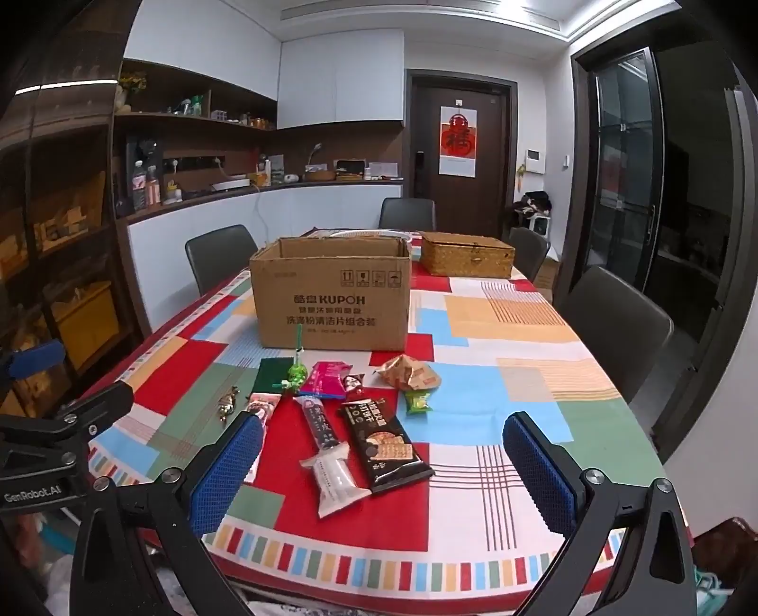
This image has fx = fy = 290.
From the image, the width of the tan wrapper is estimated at 4.1 cm.
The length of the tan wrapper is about 7.6 cm.
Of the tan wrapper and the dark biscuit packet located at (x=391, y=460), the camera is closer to the dark biscuit packet.
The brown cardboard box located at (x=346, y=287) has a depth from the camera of 39.6 cm.
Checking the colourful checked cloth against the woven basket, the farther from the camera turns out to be the woven basket.
